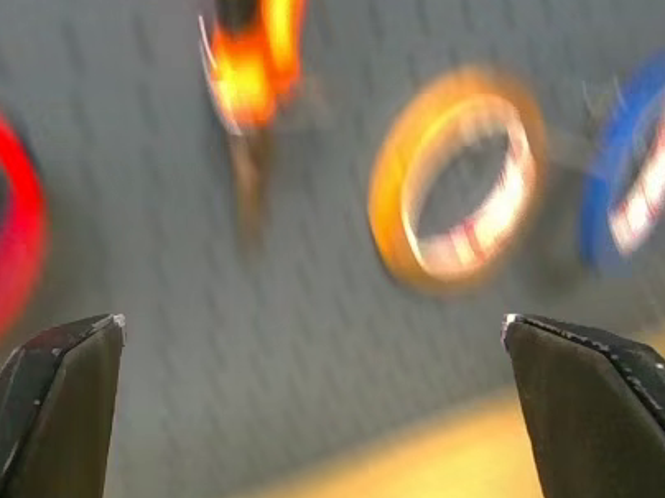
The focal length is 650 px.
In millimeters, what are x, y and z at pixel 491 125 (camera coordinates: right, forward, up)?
(77, 331, 60)

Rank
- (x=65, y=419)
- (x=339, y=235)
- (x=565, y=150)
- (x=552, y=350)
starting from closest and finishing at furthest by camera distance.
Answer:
(x=65, y=419) → (x=552, y=350) → (x=339, y=235) → (x=565, y=150)

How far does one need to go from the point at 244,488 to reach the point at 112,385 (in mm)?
298

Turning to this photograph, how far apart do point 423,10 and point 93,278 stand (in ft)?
0.58

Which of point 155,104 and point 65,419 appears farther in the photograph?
point 155,104

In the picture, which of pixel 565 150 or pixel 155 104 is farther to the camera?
pixel 565 150

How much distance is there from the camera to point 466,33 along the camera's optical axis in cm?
29.6

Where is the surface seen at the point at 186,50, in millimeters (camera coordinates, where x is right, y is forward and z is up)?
(-52, 229, 71)

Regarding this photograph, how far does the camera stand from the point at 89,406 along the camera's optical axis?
0.279ft

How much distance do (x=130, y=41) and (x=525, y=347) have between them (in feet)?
0.56

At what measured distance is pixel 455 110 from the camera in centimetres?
31.0

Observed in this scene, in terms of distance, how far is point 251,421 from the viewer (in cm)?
35.6

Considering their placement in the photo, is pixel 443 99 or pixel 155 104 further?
pixel 443 99

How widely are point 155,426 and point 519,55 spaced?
0.26m

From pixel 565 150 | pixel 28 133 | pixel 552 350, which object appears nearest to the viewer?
pixel 552 350

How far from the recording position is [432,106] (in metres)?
0.31

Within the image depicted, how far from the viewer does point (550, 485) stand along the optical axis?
98 mm

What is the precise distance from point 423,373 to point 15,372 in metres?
0.37

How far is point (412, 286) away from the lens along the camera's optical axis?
0.37 meters

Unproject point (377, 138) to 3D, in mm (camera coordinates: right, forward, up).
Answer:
(20, 298, 49)

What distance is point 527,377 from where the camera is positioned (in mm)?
107

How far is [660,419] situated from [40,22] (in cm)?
20.1

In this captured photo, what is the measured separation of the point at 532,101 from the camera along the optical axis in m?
0.34
